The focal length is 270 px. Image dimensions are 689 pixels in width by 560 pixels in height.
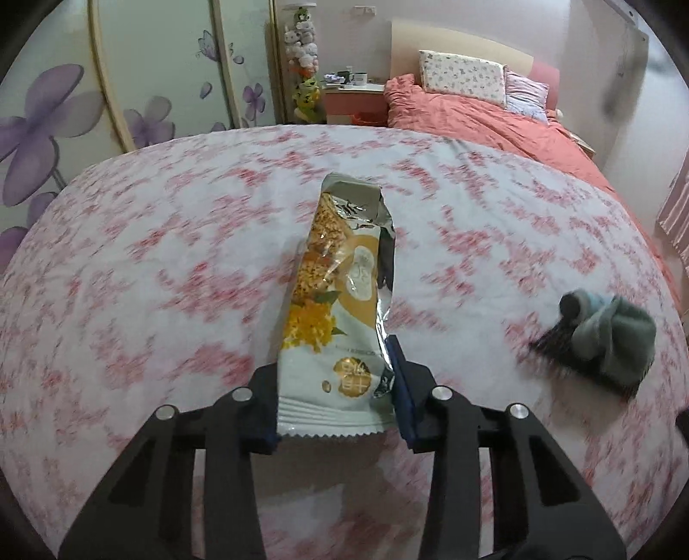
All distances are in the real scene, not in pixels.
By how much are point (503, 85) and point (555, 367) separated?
2156 millimetres

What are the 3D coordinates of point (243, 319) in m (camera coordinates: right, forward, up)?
(-0.055, 0.139, -0.021)

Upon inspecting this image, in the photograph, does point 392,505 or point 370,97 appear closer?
point 392,505

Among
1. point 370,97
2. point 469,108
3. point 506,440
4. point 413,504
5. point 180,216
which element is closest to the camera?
point 506,440

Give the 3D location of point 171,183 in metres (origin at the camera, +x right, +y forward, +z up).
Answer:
(-0.194, 0.238, 0.110)

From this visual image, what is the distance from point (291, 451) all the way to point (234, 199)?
0.196 meters

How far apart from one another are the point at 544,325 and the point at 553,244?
92 millimetres

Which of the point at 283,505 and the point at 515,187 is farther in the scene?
the point at 515,187

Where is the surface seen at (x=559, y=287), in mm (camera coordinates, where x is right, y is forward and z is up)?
(161, 149, -5)

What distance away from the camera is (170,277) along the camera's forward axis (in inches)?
6.19

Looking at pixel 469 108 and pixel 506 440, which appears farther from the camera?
pixel 469 108

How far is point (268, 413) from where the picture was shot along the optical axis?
71 millimetres

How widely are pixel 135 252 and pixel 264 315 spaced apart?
145 mm

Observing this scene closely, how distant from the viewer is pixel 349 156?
0.247 metres

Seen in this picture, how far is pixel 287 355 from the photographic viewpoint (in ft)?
0.285

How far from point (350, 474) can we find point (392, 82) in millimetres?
1944

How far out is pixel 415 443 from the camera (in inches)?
2.50

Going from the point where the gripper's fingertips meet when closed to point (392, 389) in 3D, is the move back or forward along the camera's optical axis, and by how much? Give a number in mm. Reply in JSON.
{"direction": "back", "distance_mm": 44}

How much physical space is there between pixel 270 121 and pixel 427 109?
3.994 feet

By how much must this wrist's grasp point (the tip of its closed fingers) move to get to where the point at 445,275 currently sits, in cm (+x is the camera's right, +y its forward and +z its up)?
(6.3, 2.5, 3.8)

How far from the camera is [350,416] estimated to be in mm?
80

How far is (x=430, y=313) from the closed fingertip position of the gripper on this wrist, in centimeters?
5.2

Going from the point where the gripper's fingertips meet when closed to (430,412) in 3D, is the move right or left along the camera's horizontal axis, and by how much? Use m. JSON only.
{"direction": "right", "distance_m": 0.027}

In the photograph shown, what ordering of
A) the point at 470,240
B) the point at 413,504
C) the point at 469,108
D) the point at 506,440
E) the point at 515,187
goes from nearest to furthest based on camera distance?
1. the point at 506,440
2. the point at 413,504
3. the point at 470,240
4. the point at 515,187
5. the point at 469,108

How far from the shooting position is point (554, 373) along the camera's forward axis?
0.112 meters

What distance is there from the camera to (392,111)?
1.165 meters

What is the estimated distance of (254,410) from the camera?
0.234 feet
